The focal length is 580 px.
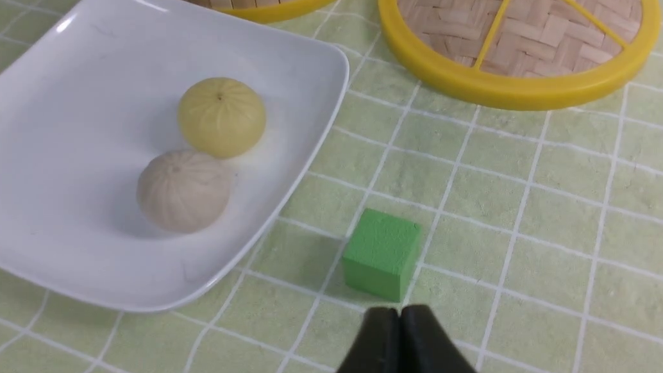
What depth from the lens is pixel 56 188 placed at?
0.39 meters

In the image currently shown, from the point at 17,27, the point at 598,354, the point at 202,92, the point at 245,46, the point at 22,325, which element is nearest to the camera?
the point at 598,354

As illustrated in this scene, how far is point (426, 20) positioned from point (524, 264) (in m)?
0.21

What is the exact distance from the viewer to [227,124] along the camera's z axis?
373 mm

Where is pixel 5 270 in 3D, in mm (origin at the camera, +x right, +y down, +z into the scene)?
(-184, 48, 345)

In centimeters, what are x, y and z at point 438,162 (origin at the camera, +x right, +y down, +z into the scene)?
(7.3, -1.6, 38.9)

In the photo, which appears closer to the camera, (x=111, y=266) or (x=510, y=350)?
(x=510, y=350)

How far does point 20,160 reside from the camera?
40.6 centimetres

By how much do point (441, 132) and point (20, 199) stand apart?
0.916ft

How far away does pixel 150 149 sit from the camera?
407 mm

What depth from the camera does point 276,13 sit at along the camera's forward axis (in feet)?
1.59

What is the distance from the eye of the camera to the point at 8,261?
35.4cm

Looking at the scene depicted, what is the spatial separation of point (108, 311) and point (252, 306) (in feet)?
0.27

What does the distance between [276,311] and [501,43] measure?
25.3 cm

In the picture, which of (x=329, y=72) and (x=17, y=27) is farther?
(x=17, y=27)

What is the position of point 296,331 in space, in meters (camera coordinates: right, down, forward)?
(-0.019, 0.081, 0.325)

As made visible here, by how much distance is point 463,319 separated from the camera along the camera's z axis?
0.32m

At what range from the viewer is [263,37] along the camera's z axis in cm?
45.2

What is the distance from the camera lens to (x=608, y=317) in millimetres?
316

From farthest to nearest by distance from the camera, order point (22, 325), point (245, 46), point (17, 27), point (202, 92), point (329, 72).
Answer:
point (17, 27), point (245, 46), point (329, 72), point (202, 92), point (22, 325)

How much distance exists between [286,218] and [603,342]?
7.79 inches

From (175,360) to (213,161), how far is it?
11.7 centimetres

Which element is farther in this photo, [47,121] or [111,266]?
[47,121]
